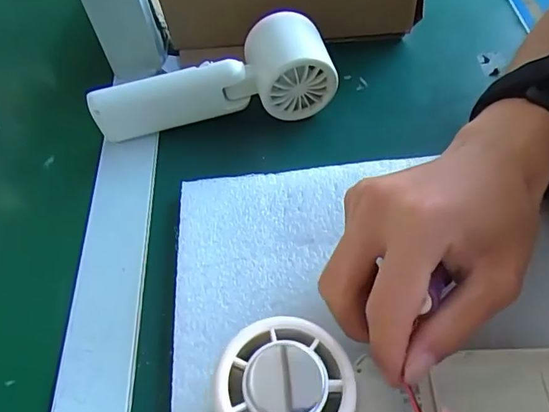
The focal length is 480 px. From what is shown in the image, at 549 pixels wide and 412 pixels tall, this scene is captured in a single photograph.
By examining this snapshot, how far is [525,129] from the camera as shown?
235 mm

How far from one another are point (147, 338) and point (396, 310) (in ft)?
0.486

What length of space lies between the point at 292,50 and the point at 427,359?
240 mm

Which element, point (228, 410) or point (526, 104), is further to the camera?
point (526, 104)

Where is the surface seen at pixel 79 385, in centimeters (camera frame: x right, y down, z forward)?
(-10.2, 9.4, 25.6)

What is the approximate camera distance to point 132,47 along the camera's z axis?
37.4 cm

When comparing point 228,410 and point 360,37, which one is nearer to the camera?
point 228,410

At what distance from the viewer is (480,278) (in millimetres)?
195

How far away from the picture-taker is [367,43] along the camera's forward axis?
393 mm

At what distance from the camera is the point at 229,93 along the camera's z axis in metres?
0.342

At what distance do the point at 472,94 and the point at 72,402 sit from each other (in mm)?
330

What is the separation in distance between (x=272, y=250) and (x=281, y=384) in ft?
0.347

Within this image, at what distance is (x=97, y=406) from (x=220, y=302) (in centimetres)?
8.0

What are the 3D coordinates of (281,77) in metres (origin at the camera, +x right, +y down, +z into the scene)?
(0.005, -0.084, 0.317)

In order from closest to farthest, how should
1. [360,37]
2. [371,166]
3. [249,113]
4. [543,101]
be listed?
[543,101], [371,166], [249,113], [360,37]

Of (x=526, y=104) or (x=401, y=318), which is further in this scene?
(x=526, y=104)

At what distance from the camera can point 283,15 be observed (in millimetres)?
334

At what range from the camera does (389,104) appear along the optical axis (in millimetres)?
360

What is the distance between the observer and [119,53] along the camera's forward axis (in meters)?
0.377

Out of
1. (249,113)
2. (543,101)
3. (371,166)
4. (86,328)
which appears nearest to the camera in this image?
(543,101)

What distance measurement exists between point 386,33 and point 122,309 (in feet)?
0.956

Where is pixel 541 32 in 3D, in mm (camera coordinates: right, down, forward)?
(176, -115, 314)

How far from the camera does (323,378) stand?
0.189m
